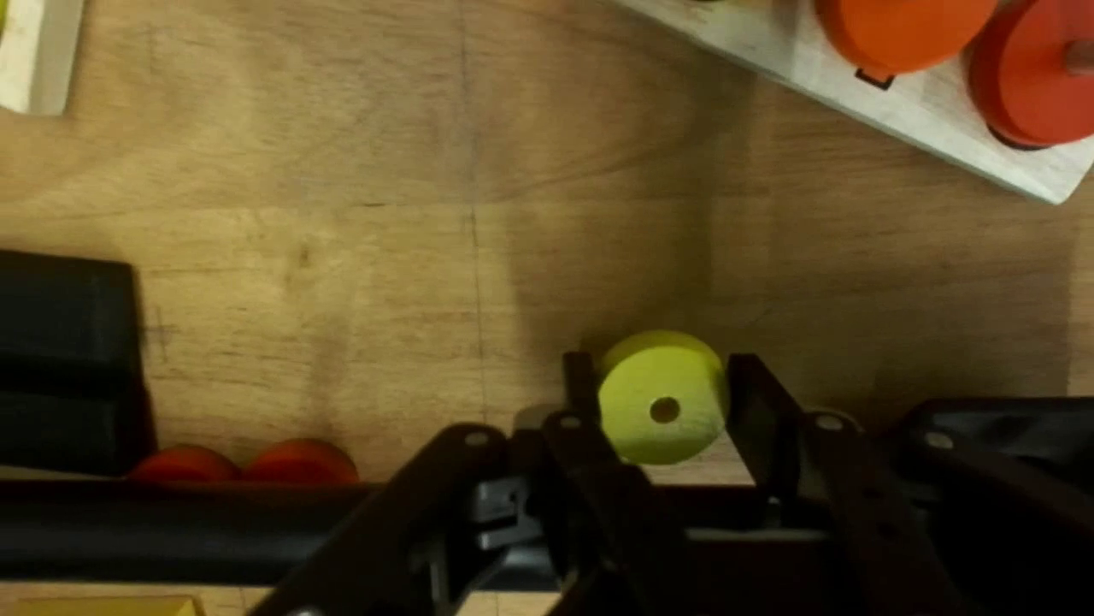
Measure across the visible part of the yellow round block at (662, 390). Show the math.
Actual size: about 3.6 cm
Endpoints: (657, 331), (669, 463)
Size in pixels = sqrt((669 - 657)^2 + (463 - 331)^2) = 133 px
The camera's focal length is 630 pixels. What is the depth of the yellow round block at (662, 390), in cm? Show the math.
Depth = focal length * actual size / size in pixels = 630 * 3.6 / 133 = 17.1 cm
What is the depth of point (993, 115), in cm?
14.7
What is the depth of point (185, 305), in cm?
18.7
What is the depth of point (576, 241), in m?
0.178
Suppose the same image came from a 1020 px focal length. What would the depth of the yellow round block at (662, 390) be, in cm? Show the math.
Depth = focal length * actual size / size in pixels = 1020 * 3.6 / 133 = 27.6 cm
